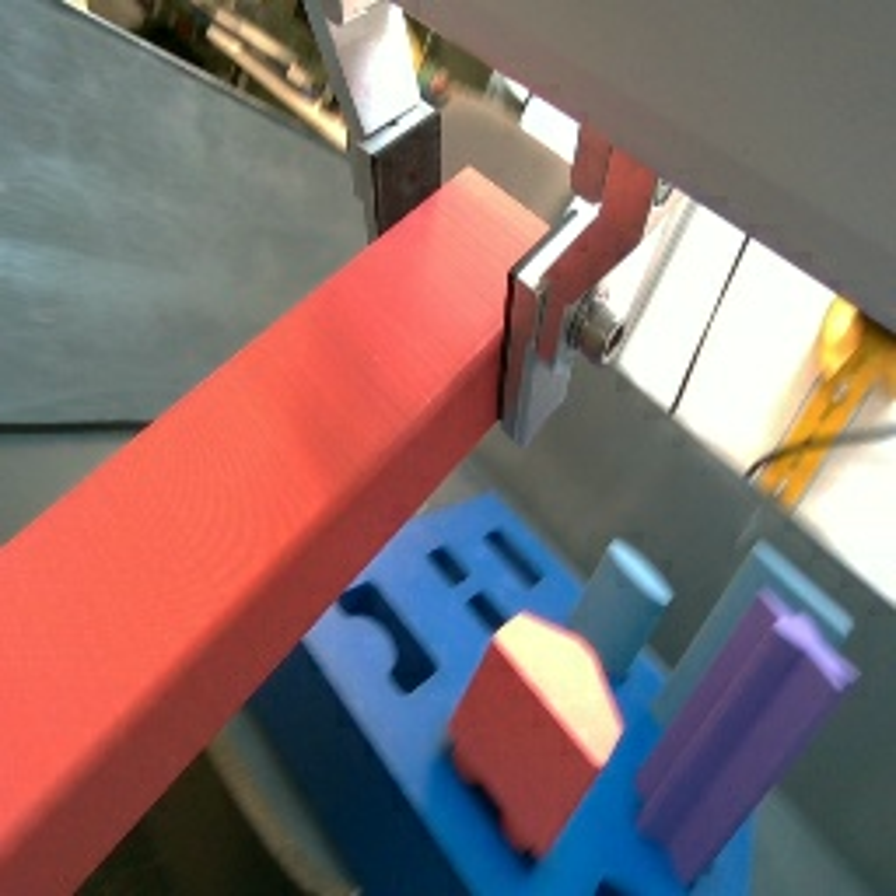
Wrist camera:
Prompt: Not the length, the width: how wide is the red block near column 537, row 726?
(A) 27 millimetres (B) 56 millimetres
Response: (B) 56 millimetres

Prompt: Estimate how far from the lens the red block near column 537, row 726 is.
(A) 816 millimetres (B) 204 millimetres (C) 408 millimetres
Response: (B) 204 millimetres

